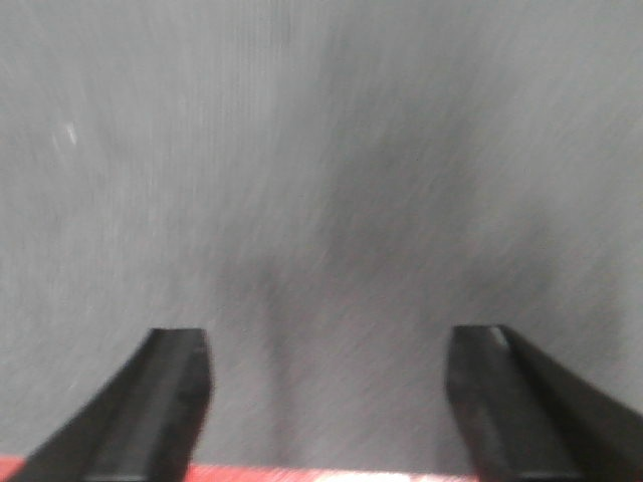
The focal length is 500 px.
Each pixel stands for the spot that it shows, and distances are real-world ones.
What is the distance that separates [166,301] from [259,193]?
0.184ft

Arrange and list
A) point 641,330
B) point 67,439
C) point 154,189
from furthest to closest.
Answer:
point 154,189
point 641,330
point 67,439

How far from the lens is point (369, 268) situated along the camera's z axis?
7.36 inches

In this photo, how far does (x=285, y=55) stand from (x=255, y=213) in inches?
2.58

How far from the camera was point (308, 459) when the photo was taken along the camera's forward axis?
0.183 meters

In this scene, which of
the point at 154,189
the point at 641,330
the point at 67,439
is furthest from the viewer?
the point at 154,189

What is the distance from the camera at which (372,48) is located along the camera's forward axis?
7.78 inches

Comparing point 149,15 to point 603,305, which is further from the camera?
point 149,15

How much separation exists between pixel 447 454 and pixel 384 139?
0.385 ft

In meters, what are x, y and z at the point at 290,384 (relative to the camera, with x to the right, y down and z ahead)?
(-0.011, 0.060, 0.186)

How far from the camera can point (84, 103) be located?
211 mm

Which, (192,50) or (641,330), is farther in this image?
(192,50)

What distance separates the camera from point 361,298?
0.610 ft

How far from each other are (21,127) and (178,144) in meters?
0.070

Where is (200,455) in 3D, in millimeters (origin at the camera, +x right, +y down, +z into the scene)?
(-46, 88, 190)

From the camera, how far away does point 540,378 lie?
0.291 ft

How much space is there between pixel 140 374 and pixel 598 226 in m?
0.160

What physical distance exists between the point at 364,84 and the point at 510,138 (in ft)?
0.194

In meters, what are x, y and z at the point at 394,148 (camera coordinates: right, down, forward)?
(0.028, -0.030, 0.191)

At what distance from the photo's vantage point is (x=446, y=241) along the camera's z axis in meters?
0.184

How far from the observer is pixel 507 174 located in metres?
0.185

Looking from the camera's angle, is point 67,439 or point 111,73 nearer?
point 67,439

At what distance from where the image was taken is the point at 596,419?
75 mm
